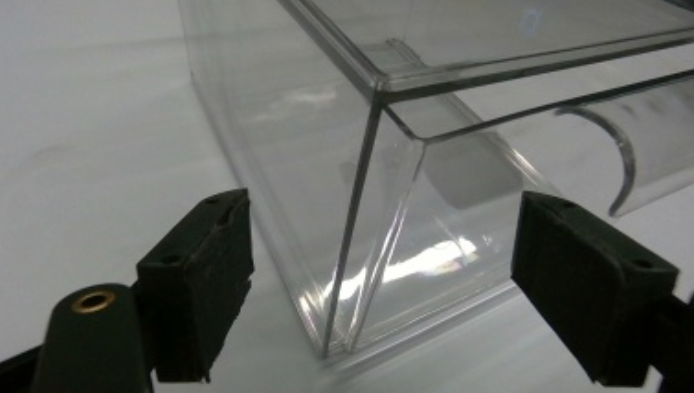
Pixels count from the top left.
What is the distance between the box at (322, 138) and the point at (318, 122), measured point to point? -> Roughly 0.4 cm
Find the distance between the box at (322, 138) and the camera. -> Roughly 8.8 cm
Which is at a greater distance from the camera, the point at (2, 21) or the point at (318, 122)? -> The point at (2, 21)
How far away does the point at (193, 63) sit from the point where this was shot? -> Roughly 22.1 cm
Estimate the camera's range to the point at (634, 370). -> Roughly 7.1 cm
